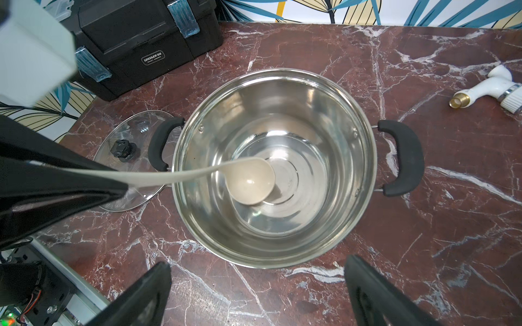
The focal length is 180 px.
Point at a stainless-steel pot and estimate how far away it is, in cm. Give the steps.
Pixel: (347, 169)
Endpoints: (274, 69), (274, 267)
Apparent span = 267 − 69 = 198 px
Physical span ≈ 25.6 cm
Distance from the camera = focal length × physical span / apparent span = 180 × 25.6 / 198 = 23.3 cm
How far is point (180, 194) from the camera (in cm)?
24.5
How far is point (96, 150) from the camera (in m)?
0.477
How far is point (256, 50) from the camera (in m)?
0.497
